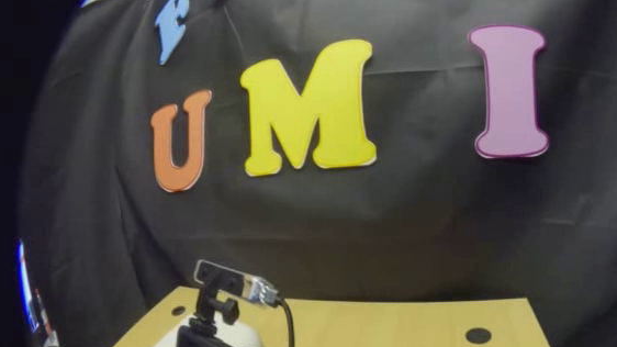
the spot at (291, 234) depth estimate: 0.887 metres.
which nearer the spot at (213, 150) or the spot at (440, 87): The spot at (440, 87).
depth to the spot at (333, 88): 0.810 metres.
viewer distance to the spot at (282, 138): 0.868 metres.
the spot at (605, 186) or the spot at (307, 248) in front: The spot at (605, 186).
